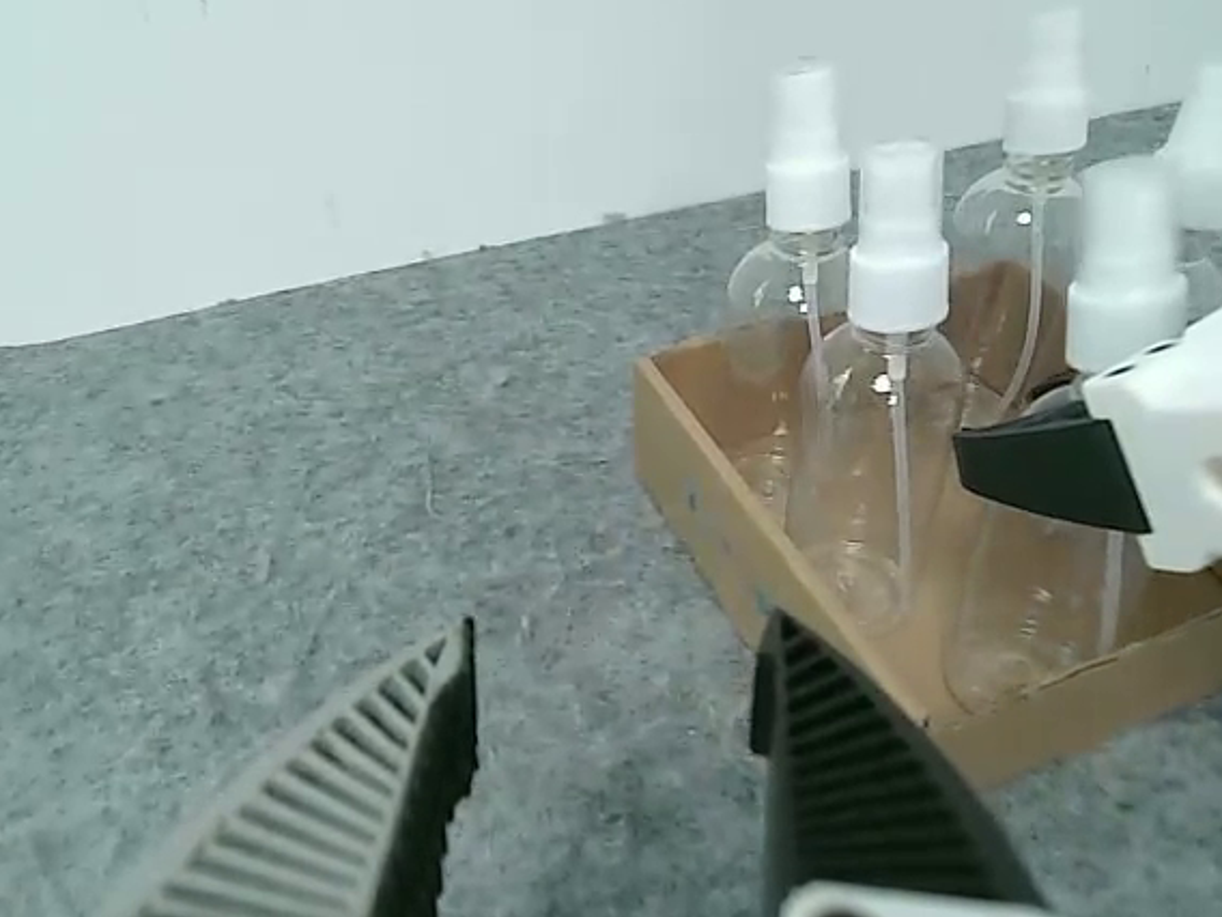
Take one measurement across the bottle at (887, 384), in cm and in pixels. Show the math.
Real size ≈ 3.5 cm
Edges: (827, 371), (962, 402)
Size in pixels = sqrt((962 - 827)^2 + (402 - 371)^2) = 139 px
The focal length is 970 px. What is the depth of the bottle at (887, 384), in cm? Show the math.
Depth = focal length * real size / size in pixels = 970 * 3.5 / 139 = 24.4 cm
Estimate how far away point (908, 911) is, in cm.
7.6
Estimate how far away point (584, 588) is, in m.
0.282
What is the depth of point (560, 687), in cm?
25.9
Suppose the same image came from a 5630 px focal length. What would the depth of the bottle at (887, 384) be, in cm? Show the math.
Depth = focal length * real size / size in pixels = 5630 * 3.5 / 139 = 141.8 cm
